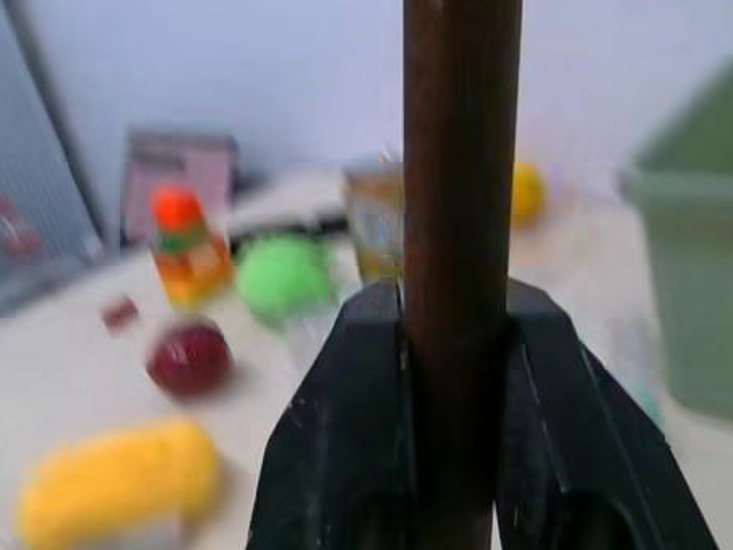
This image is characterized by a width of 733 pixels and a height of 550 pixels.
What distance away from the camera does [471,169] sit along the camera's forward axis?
6.9cm

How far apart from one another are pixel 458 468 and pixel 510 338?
0.017m

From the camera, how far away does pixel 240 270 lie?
0.629m

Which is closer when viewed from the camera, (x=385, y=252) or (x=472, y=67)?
(x=472, y=67)

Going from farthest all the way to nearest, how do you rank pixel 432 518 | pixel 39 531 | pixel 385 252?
1. pixel 385 252
2. pixel 39 531
3. pixel 432 518

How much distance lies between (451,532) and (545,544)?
0.074 feet

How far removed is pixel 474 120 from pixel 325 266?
55.1 cm

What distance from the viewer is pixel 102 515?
0.367 meters

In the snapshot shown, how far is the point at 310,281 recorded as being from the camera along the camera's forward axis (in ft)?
1.959

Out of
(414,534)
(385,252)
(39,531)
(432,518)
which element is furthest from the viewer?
(385,252)

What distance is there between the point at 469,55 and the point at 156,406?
1.650 feet

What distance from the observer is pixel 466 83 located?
66 mm

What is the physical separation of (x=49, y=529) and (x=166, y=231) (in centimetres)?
35.5

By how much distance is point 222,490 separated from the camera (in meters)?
0.417

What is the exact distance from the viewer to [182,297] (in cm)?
67.9

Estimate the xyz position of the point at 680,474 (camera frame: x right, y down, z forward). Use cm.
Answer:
(3.0, 1.9, 6.2)

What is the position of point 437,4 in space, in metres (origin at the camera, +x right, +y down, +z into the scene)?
(0.007, -0.028, 0.065)

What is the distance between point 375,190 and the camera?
56.5cm

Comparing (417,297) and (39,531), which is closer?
(417,297)

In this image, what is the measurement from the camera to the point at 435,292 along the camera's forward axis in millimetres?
74

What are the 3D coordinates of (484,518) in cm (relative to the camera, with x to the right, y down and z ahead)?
(1.5, 3.1, 8.4)

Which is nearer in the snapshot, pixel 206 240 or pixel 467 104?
pixel 467 104
